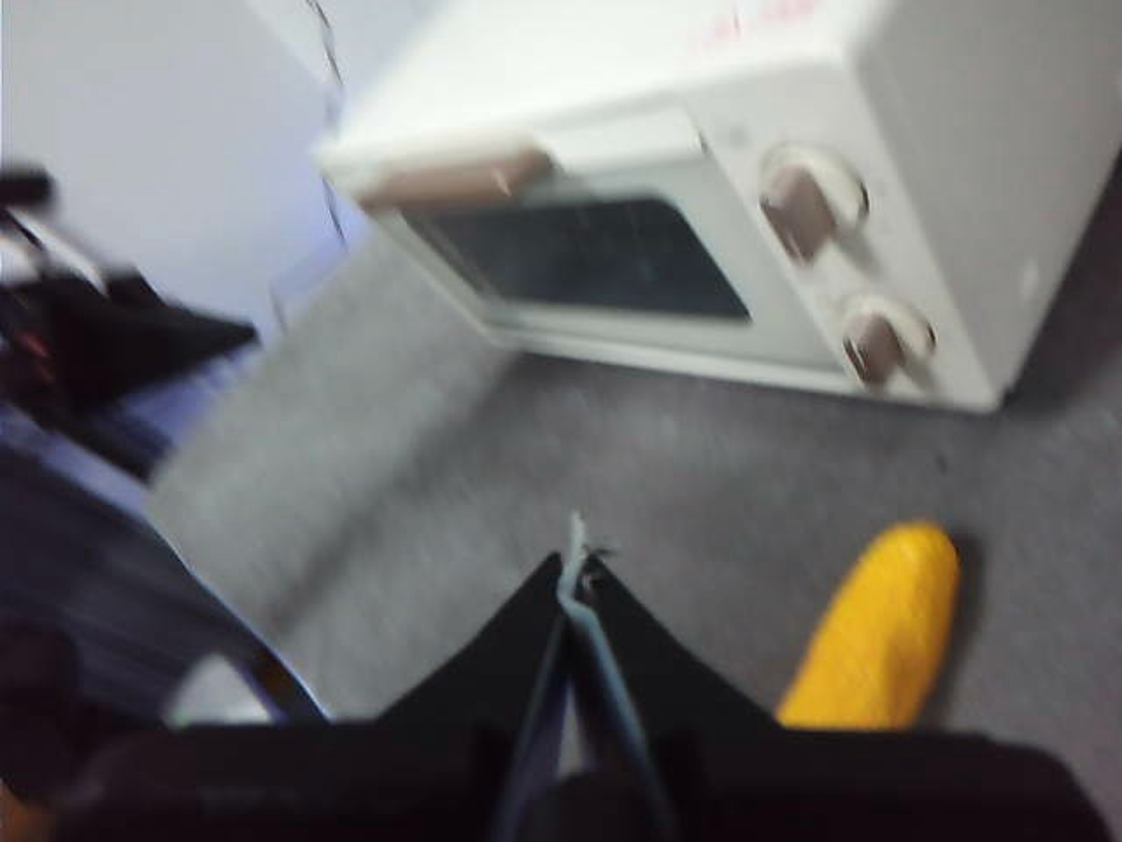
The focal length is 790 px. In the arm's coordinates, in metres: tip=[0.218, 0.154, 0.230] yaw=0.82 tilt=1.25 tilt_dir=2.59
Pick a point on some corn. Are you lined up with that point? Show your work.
Corn: at (877, 628)
Going straight down, the gripper lands: below the picture
Error right in the picture ≈ 0.023 m
Error up in the picture ≈ 0.081 m
Picture right, in the arm's axes = (cos(yaw), sin(yaw)) = (cos(0.82), sin(0.82)) = (0.682, 0.731)
Picture up, in the arm's axes = (-sin(yaw), cos(yaw)) = (-0.731, 0.682)
Move = error right × picture right + error up × picture up = 0.023 × (0.682, 0.731) + 0.081 × (-0.731, 0.682) = (-0.044, 0.072) m
New position = tip + move = (0.218, 0.154) + (-0.044, 0.072) = (0.174, 0.226) m
Length of the move = √((-0.044)² + 0.072²) = 0.084 m
Lined up (within 0.02 m)? 0.084 ≥ 0.02, so no
